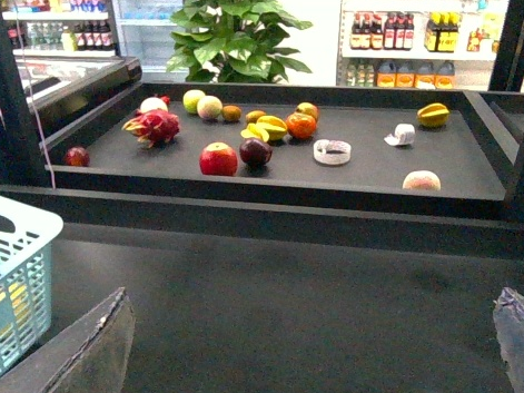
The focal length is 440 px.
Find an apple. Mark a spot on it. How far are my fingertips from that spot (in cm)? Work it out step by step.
Where the fingertips would meet: at (302, 298), depth ≈ 10.0 cm
Apple: at (218, 157), depth ≈ 107.1 cm
Ahead = object depth - fingertip depth = 107.1 - 10.0 = 97.1 cm
Right of the fingertips ≈ -12.6 cm
Down from the fingertips ≈ -12.3 cm
Distance = sqrt(ahead^2 + right^2 + down^2) = sqrt(97.1^2 + (-12.6)^2 + (-12.3)^2) = 98.7 cm
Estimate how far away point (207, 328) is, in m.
0.679
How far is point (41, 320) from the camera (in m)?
0.581
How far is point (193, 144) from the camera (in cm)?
128.1
